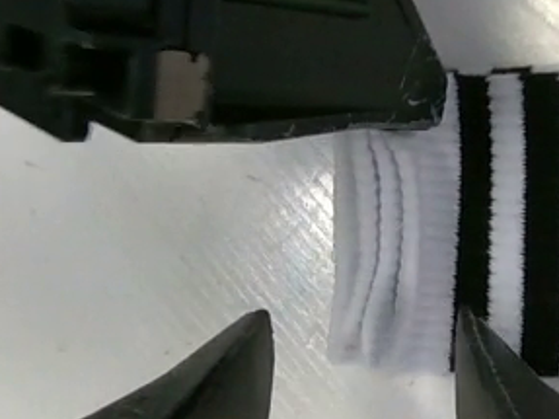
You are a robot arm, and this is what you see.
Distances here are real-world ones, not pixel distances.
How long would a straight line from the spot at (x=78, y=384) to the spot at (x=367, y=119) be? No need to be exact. Roughly 5 inches.
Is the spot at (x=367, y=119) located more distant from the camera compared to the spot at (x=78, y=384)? No
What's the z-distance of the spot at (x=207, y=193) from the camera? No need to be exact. Roughly 9 inches.
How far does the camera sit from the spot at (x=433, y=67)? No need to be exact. Roughly 7 inches from the viewpoint.
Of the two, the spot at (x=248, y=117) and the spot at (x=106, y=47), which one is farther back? The spot at (x=248, y=117) is further.
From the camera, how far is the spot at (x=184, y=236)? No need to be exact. 9 inches or so.
